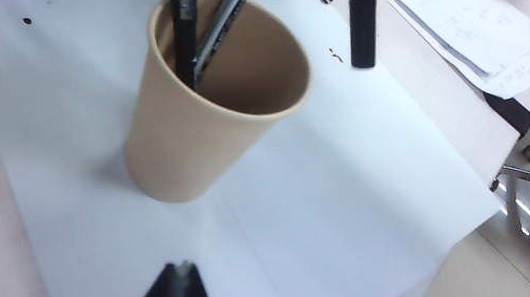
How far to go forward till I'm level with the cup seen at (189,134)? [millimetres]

99 mm

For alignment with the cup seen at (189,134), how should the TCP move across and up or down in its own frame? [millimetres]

left: 8 mm, down: 33 mm

